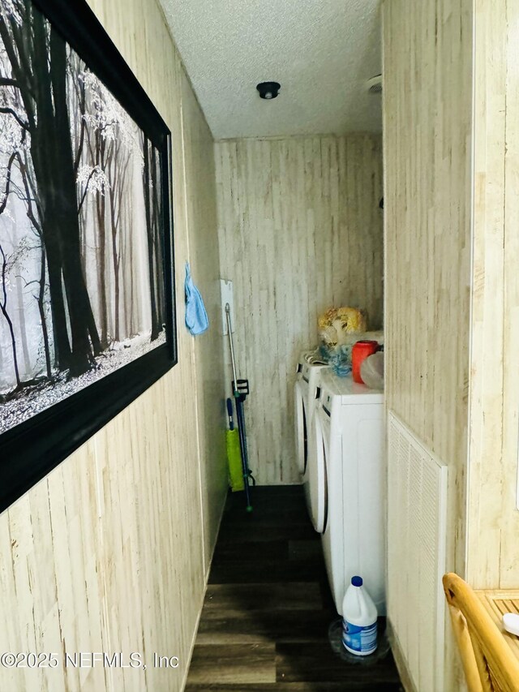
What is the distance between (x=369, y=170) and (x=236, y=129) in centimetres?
101

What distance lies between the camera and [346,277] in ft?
10.7

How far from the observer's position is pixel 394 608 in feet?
5.72

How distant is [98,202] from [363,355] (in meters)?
1.54

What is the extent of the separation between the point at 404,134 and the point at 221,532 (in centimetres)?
245

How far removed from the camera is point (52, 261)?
76cm

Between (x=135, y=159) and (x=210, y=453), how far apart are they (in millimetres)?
1761

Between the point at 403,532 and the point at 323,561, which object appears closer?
the point at 403,532

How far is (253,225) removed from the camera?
10.7 ft

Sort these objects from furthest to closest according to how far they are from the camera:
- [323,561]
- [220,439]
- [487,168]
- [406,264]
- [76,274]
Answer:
[220,439], [323,561], [406,264], [487,168], [76,274]

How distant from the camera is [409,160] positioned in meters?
1.48

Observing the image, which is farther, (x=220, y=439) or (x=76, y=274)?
(x=220, y=439)

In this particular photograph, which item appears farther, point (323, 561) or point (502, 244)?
point (323, 561)

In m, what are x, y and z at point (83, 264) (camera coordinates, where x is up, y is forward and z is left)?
(0.17, 0.89, 0.36)

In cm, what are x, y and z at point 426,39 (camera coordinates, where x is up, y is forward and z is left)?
(91, 128, -50)

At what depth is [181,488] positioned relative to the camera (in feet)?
5.83

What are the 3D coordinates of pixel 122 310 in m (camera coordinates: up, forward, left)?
(0.09, 1.11, 0.35)

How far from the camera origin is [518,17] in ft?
3.24

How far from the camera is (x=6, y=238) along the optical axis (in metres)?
0.62

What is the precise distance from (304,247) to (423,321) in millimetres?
1990

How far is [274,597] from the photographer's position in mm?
2172

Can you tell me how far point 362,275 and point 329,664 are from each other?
7.90ft

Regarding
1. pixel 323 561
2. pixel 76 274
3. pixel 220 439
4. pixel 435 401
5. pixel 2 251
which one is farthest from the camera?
pixel 220 439
